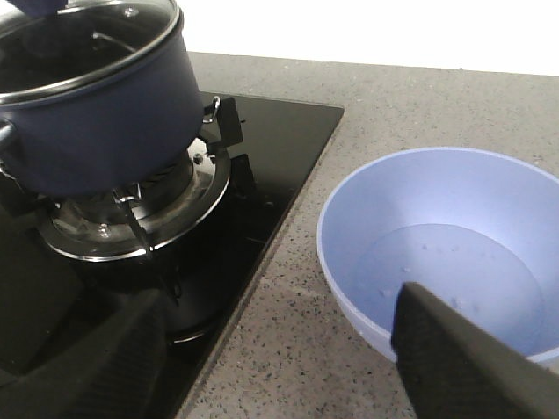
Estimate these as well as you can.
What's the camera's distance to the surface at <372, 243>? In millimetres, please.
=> Estimated at 306mm.
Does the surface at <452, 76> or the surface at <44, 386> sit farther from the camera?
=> The surface at <452, 76> is the farther one.
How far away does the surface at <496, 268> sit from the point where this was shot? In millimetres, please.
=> Around 274mm.
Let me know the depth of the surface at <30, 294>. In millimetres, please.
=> Approximately 331mm.
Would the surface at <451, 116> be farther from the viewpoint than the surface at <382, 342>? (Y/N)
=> Y
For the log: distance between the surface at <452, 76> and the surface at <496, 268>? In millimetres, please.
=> Somewhere around 278mm.
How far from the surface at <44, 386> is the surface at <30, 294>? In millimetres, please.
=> About 302mm, straight-line.
